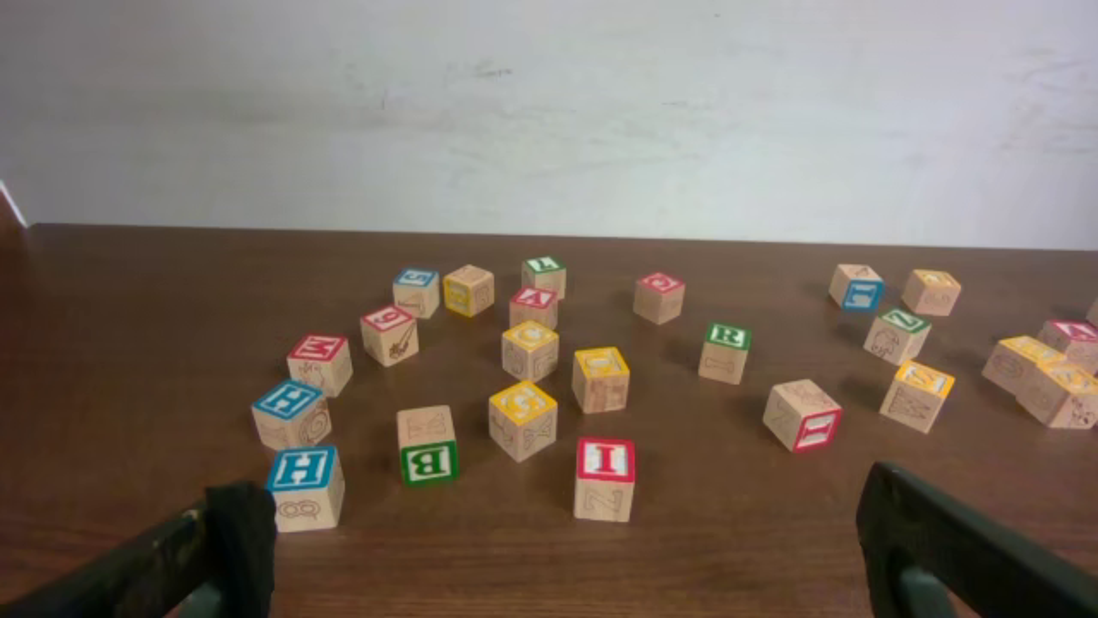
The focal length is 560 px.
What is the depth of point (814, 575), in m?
0.271
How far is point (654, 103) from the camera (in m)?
0.559
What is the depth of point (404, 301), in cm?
46.0
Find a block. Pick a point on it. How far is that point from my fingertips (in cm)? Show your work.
Where the fingertips would meet: pixel (545, 507), depth ≈ 9.5 cm
Block: pixel (604, 455), depth ≈ 29.4 cm
Ahead = object depth − fingertip depth = 29.4 − 9.5 = 19.9 cm
Right of the fingertips ≈ 2.9 cm
Down from the fingertips ≈ 4.3 cm
Straight-line distance = √(ahead² + right² + down²) = √(19.9² + 2.9² + 4.3²) = 20.6 cm
